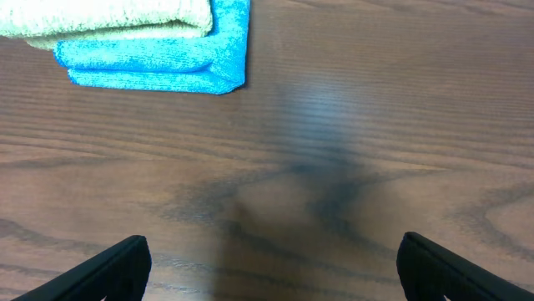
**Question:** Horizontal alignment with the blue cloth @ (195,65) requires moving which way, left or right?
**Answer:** left

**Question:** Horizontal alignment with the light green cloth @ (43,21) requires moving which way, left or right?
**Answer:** left

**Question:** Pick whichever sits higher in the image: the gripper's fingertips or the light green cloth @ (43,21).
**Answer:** the light green cloth @ (43,21)

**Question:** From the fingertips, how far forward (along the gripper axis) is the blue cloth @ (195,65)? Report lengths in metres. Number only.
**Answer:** 0.152

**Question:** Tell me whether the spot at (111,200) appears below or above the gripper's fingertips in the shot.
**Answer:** above

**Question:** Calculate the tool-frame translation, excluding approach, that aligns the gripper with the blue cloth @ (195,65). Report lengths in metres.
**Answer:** 0.058 left / 0.038 up

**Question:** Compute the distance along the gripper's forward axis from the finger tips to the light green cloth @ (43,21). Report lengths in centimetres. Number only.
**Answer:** 14.3

